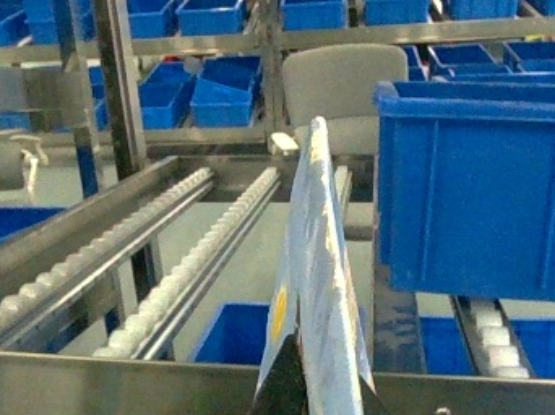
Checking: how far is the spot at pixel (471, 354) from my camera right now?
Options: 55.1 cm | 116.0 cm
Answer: 55.1 cm
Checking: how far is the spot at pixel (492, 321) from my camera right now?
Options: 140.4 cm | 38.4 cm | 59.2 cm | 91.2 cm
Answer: 59.2 cm
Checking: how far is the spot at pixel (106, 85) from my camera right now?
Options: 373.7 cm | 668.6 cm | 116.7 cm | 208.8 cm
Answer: 116.7 cm
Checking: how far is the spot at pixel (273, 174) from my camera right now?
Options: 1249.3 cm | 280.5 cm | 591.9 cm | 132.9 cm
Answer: 132.9 cm
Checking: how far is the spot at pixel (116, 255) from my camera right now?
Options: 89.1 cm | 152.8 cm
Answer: 89.1 cm
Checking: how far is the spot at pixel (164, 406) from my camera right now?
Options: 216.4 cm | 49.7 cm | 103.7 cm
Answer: 49.7 cm
